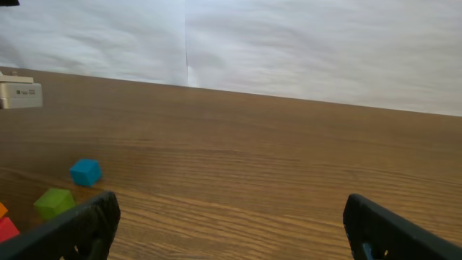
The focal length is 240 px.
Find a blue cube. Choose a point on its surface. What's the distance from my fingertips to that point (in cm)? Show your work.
Where the fingertips would meet: pixel (230, 205), depth ≈ 9.9 cm
Blue cube: pixel (85, 172), depth ≈ 32.0 cm
Forward = object depth - fingertip depth = 32.0 - 9.9 = 22.1 cm
Right of the fingertips ≈ -19.7 cm
Down from the fingertips ≈ 2.4 cm
Total distance = sqrt(forward^2 + right^2 + down^2) = sqrt(22.1^2 + (-19.7)^2 + 2.4^2) = 29.7 cm
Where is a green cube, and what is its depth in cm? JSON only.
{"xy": [53, 202], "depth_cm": 27.1}
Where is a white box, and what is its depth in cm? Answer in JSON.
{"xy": [20, 94], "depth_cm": 21.8}
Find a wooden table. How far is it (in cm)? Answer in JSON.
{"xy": [289, 159], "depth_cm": 40.8}
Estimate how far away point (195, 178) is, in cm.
35.9
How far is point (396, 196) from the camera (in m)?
0.344
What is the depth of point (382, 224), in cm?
7.5
